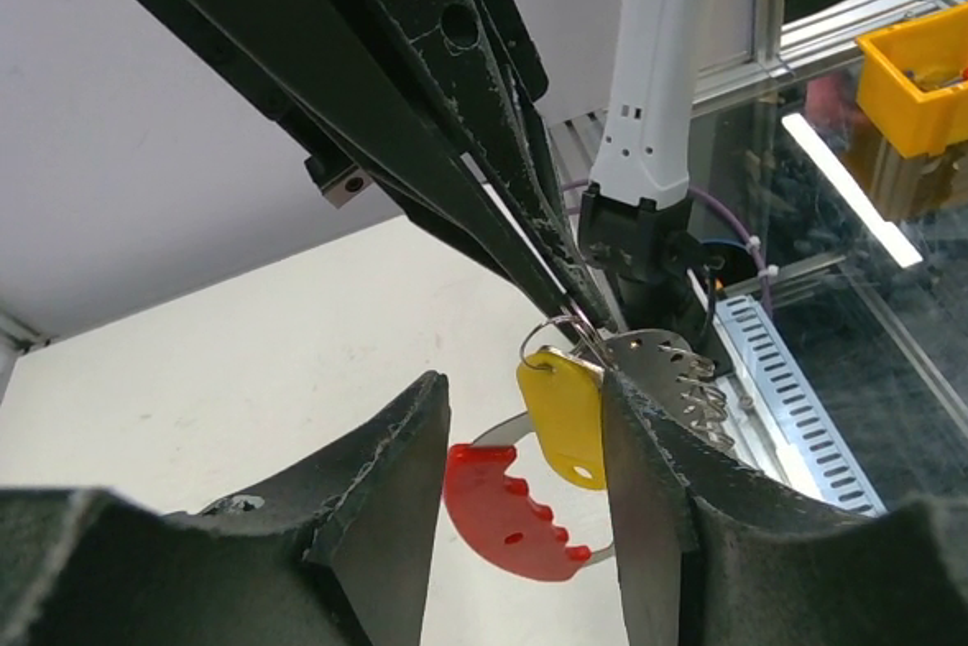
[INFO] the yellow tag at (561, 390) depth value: 16 centimeters
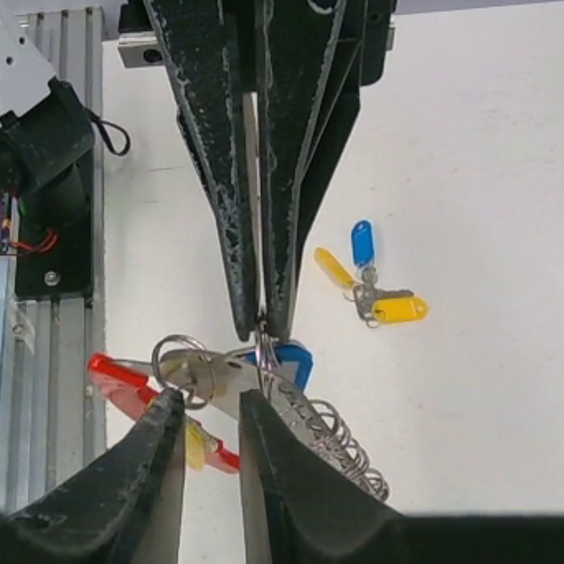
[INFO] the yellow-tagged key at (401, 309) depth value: 55 centimeters
